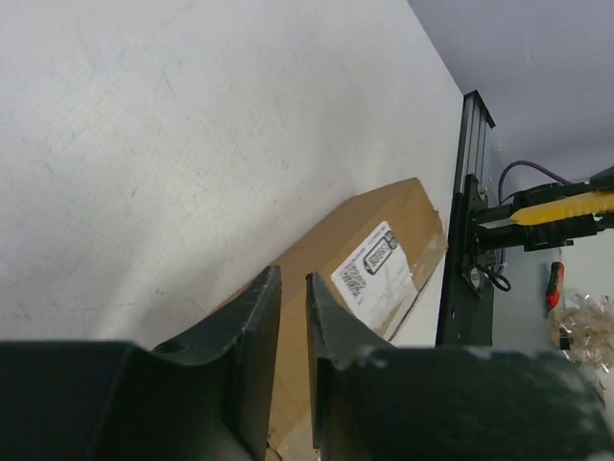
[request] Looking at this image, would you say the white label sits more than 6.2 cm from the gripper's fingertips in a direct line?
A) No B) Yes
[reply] B)
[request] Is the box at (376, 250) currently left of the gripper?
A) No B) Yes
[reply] A)
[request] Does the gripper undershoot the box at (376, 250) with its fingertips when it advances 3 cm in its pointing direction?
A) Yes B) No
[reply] A)
